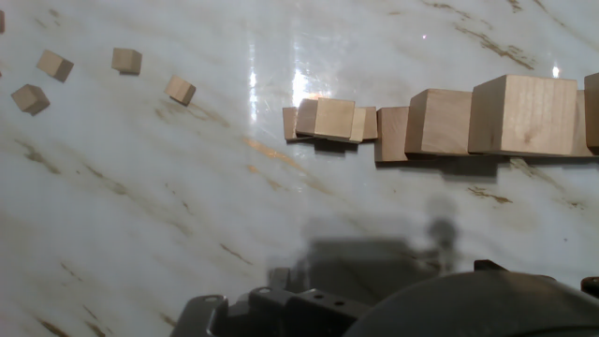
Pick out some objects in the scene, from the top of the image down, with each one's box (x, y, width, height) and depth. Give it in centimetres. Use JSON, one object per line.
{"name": "wooden cube", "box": [111, 48, 31, 26], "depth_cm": 40.9}
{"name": "wooden cube", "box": [37, 50, 37, 32], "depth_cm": 41.3}
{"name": "wooden cube", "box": [468, 75, 109, 80], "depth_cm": 27.6}
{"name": "wooden cube", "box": [165, 75, 31, 31], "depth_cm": 40.9}
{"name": "wooden cube", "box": [11, 84, 39, 32], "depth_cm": 40.8}
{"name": "wooden cube", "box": [405, 89, 67, 66], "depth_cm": 32.4}
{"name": "wooden cube", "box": [570, 90, 23, 67], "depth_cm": 37.9}
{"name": "wooden cube", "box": [296, 97, 59, 44], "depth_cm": 33.8}
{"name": "wooden cube", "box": [374, 107, 35, 55], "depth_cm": 37.6}
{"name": "wooden cube", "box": [283, 107, 29, 34], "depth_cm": 40.0}
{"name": "wooden cube", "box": [363, 107, 15, 33], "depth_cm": 39.5}
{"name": "wooden cube", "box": [347, 108, 19, 35], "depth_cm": 36.0}

